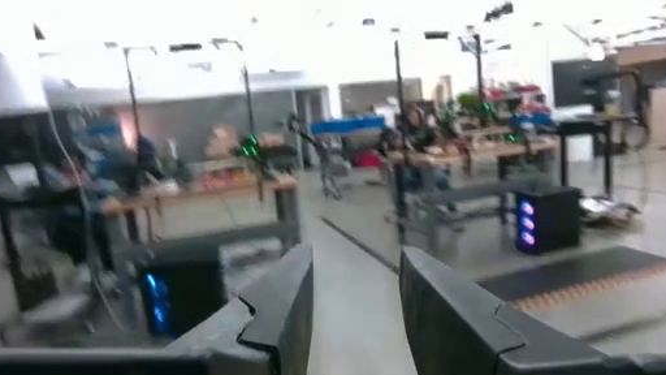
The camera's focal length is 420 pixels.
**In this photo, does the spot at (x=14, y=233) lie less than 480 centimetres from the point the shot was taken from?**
Yep

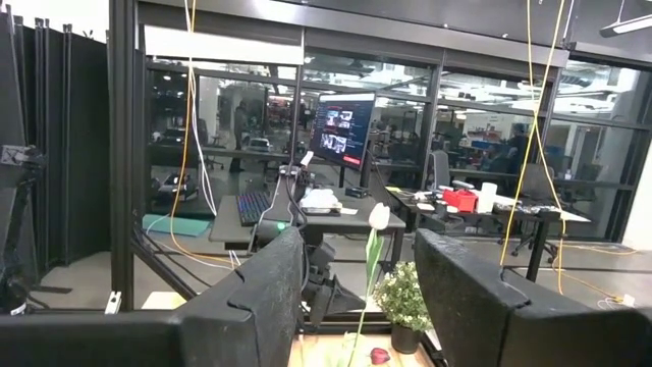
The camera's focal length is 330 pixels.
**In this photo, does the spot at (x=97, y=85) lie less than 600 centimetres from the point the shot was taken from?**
Yep

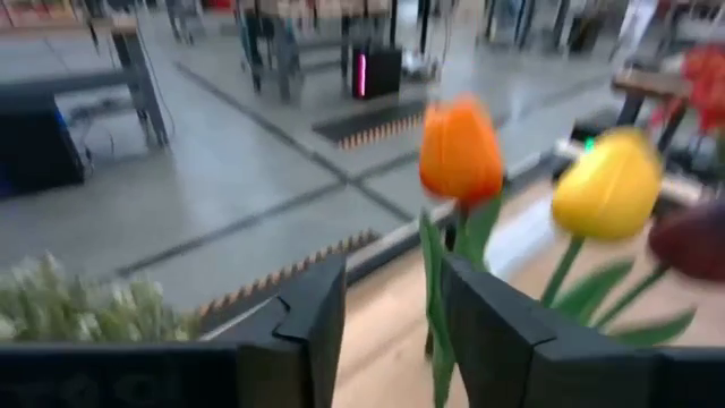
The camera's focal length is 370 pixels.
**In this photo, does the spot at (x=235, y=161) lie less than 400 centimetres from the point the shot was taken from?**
Yep

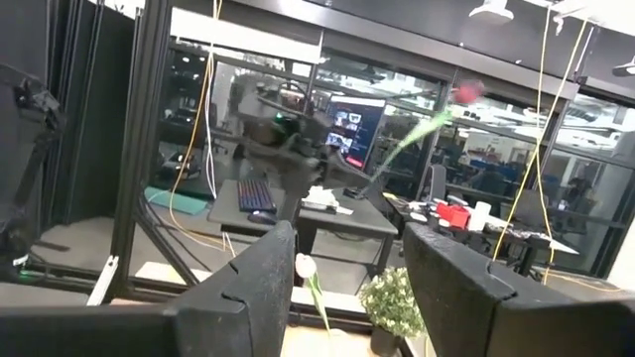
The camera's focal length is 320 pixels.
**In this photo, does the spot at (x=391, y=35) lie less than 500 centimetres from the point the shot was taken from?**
Yep

